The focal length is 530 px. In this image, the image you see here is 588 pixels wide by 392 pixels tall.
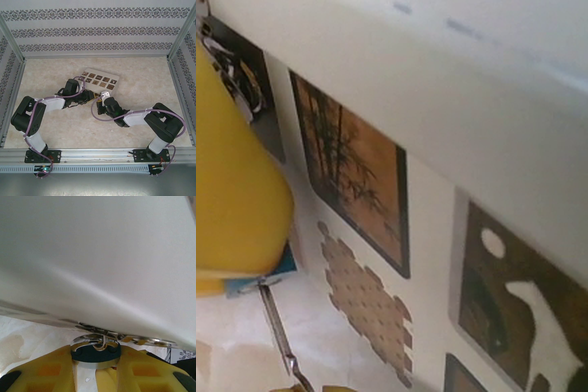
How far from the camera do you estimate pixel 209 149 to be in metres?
0.069

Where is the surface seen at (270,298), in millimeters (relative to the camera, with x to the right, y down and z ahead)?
(-40, 34, 169)

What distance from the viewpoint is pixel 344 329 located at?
6.47 inches

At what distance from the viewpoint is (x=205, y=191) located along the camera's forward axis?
69 mm

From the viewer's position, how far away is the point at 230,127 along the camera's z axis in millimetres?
73

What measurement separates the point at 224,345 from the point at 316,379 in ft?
0.107

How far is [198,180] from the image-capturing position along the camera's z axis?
2.66 inches

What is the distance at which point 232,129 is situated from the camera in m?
0.073

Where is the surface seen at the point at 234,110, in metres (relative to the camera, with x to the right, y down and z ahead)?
(-0.022, -0.012, 0.073)

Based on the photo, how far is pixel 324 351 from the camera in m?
0.160

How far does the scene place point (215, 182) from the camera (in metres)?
0.071

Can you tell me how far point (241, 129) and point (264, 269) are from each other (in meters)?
0.024

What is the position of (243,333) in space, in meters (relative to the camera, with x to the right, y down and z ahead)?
(-0.048, 0.045, 0.165)

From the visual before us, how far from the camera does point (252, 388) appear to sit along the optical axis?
0.154 metres
